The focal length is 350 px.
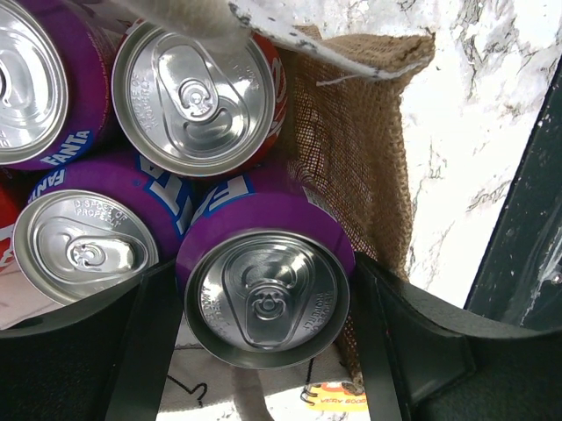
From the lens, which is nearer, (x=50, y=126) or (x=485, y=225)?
(x=50, y=126)

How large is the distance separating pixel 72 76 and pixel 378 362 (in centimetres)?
13.1

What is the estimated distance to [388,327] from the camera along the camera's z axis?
3.64 inches

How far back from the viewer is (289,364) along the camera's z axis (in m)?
0.123

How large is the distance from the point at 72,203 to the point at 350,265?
0.102 metres

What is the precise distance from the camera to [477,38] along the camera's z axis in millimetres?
231

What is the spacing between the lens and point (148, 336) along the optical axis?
0.342ft

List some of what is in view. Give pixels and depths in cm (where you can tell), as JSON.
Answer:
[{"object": "burlap wall", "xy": [351, 132]}, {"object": "purple Fanta can", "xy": [263, 294], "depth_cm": 11.3}, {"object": "red Coke can", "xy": [198, 96], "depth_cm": 11.4}]

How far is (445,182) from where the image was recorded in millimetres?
270

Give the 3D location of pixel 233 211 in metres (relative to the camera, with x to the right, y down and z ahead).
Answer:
(-0.016, -0.001, 0.111)

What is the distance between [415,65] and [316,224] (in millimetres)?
54

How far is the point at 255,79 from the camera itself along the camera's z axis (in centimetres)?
11.5

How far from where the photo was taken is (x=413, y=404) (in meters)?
0.076

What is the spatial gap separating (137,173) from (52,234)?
0.039 metres

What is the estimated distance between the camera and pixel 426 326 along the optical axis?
0.228ft

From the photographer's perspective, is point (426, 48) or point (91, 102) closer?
point (426, 48)

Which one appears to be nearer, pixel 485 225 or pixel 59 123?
pixel 59 123

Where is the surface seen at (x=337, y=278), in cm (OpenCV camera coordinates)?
(1.8, 2.2, 11.7)
